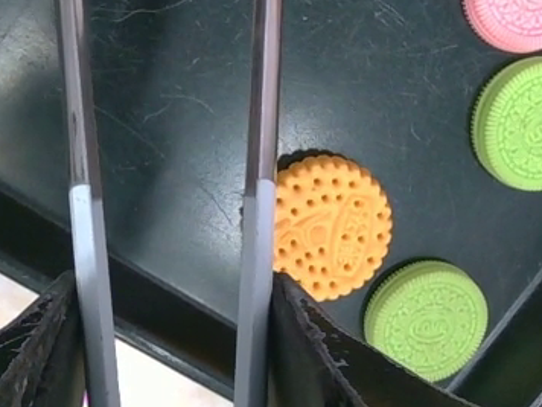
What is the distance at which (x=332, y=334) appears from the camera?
0.353 feet

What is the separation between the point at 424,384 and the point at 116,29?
5.75 inches

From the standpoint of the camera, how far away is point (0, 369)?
0.283 ft

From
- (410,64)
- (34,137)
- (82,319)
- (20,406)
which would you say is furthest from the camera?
(410,64)

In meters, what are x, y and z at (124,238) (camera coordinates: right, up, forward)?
(-0.048, -0.011, 0.212)

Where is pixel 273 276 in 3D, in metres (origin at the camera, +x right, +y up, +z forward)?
(0.000, -0.015, 0.135)

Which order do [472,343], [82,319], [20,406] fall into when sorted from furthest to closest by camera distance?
[472,343] → [82,319] → [20,406]

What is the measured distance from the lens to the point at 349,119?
0.222m

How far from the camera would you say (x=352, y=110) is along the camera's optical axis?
0.221 meters

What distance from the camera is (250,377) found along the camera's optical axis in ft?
0.421

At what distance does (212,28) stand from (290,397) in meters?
0.124

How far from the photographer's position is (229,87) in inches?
8.21

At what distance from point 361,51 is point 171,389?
13.3 cm

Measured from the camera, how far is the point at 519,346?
0.254 metres

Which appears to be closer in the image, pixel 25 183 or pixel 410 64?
pixel 25 183

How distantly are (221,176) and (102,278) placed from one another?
0.308 ft

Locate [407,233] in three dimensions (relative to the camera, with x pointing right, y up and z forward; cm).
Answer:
(4.7, -1.1, 23.8)

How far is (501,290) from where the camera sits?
0.254m

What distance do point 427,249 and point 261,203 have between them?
126 mm

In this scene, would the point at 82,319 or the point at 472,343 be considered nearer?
the point at 82,319

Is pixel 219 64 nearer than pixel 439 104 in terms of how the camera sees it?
Yes

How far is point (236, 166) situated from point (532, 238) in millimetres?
114

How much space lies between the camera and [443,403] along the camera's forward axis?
3.28 inches
